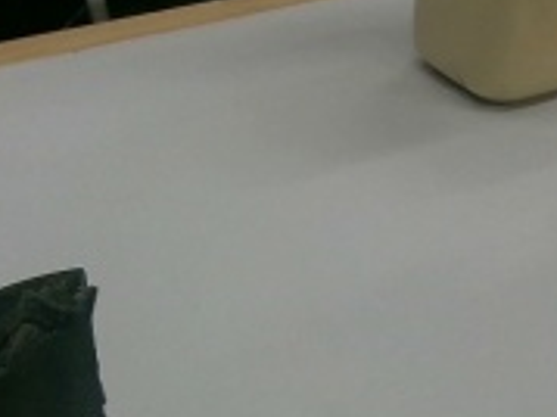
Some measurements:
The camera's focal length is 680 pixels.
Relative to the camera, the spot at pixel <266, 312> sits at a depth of 22.0 centimetres.
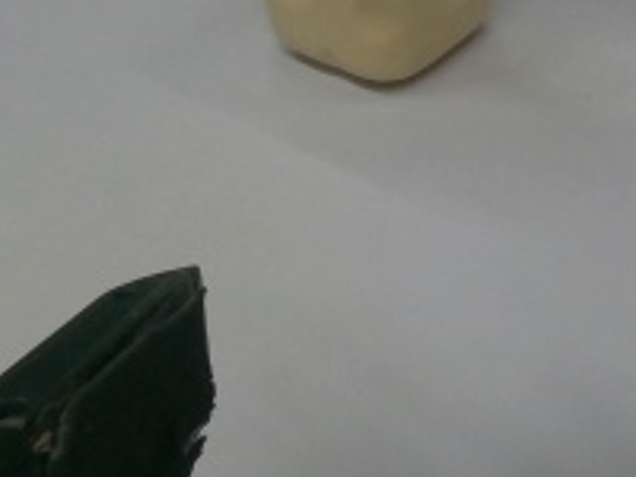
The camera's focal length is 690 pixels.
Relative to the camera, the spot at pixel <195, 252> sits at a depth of 24.9 centimetres.
